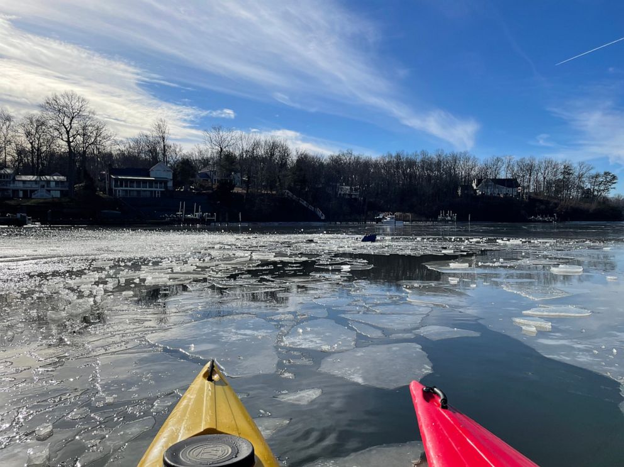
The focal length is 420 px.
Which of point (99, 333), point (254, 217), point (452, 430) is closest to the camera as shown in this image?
point (452, 430)

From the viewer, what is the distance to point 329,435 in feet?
11.5

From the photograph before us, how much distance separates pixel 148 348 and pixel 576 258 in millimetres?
16835

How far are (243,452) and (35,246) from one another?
77.0ft

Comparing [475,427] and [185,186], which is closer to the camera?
[475,427]

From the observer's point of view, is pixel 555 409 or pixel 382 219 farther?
pixel 382 219

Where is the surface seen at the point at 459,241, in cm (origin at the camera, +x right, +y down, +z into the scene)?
(992, 51, 2847)

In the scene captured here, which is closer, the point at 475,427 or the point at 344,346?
the point at 475,427

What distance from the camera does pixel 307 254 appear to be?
18.5 meters

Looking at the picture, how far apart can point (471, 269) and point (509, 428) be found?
34.9 ft

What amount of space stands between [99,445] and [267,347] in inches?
103

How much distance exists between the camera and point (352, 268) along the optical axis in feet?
45.5

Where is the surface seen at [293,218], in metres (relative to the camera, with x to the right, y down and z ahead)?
(-3.13, -2.55, 71.50)

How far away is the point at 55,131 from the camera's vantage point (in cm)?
6319

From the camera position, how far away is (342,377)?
4.71m

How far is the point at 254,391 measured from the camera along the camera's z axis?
170 inches

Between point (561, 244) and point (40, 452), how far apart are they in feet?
91.6

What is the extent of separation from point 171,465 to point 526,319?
6.34m

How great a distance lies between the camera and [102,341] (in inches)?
233

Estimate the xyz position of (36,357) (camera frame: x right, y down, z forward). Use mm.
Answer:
(-3430, 1541, 5266)

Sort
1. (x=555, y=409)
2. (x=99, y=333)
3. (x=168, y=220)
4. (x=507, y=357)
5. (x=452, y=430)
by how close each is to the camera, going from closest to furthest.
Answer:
(x=452, y=430) → (x=555, y=409) → (x=507, y=357) → (x=99, y=333) → (x=168, y=220)

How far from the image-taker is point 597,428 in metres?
3.58

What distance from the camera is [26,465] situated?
10.0 ft
